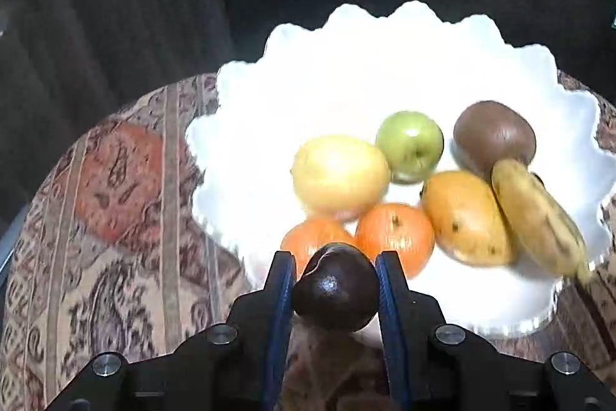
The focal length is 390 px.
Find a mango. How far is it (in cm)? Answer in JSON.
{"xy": [468, 218], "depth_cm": 21.7}
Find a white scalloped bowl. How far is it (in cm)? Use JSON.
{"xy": [239, 177], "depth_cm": 24.9}
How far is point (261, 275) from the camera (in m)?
0.179
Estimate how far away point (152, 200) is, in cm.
28.5
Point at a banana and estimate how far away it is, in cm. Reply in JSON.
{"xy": [537, 218], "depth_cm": 18.3}
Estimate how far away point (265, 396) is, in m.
0.064
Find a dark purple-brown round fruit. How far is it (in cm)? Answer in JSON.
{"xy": [335, 291], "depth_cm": 10.5}
